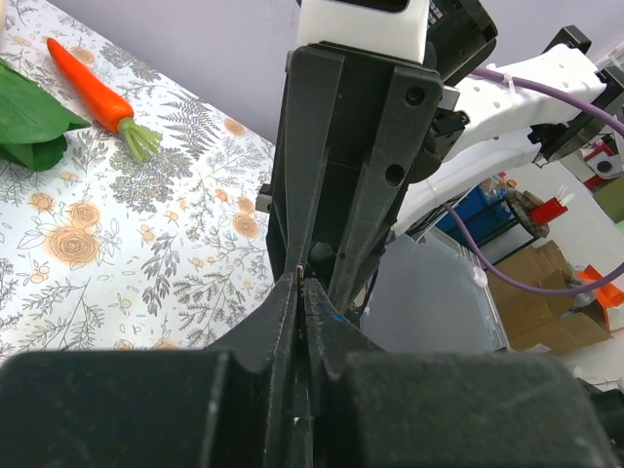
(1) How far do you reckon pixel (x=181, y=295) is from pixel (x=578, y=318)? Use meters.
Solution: 2.01
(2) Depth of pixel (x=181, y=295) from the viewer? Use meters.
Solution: 0.41
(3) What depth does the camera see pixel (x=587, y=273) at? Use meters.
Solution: 1.99
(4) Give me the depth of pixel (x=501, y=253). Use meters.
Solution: 2.33
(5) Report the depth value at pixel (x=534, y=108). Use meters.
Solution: 0.36
